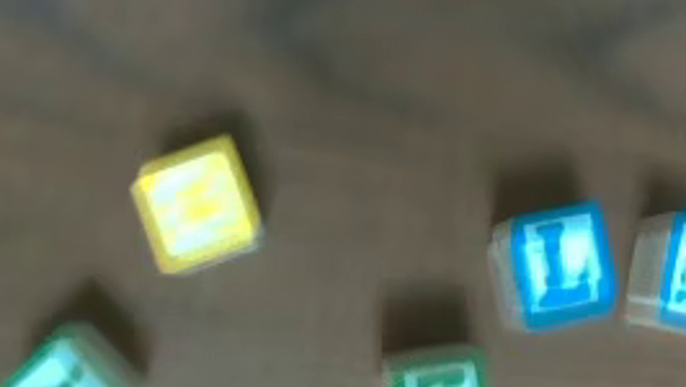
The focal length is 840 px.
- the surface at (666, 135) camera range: 0.299 m
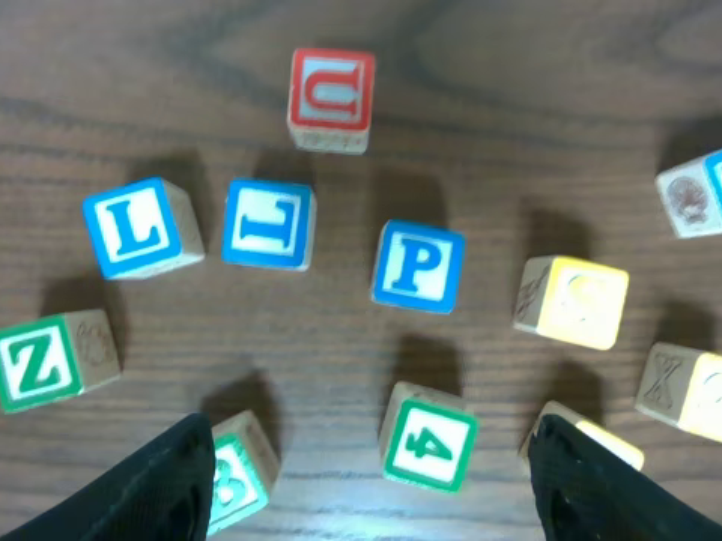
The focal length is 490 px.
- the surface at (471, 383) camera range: 0.208 m
